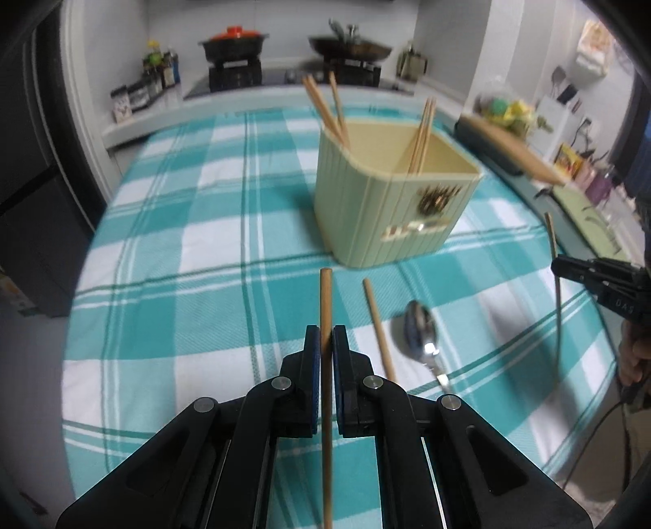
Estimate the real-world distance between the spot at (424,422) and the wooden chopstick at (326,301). Approximately 81 millimetres
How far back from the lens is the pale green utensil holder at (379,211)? Approximately 213 millimetres
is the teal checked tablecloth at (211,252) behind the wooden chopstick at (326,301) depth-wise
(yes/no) Yes
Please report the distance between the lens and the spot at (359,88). Approximately 643 millimetres
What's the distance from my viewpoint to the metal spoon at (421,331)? Approximately 215 millimetres
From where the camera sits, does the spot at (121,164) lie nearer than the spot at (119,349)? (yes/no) No
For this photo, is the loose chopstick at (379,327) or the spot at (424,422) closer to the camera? The spot at (424,422)
